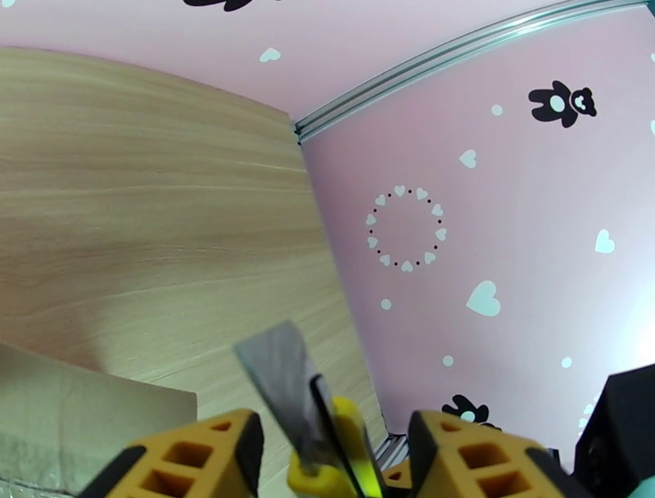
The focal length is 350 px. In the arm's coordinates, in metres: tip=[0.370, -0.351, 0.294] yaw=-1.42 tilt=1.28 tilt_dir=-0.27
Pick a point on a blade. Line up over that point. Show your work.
Blade: at (276, 376)
Where the gripper would land: (158, 420)
Gap right in the image ~ -0.045 m (measured in the arm's xy plane; from this camera angle, the point appears right of the landing spot)
Gap up in the image ~ 0.003 m
Image right, in the arm's axes = (cos(yaw), sin(yaw)) = (cos(-1.42), sin(-1.42)) = (0.150, -0.989)
Image up, in the arm's axes = (-sin(yaw), cos(yaw)) = (0.989, 0.150)
Move = gap right * image right + gap up * image up = -0.045 * (0.150, -0.989) + 0.003 * (0.989, 0.150) = (-0.004, 0.045) m
New position = tip + move = (0.370, -0.351) + (-0.004, 0.045) = (0.366, -0.306) m
Length of the move = sqrt((-0.004)**2 + 0.045**2) = 0.045 m
Already lined up (within 0.02 m)? 0.045 >= 0.02, so no
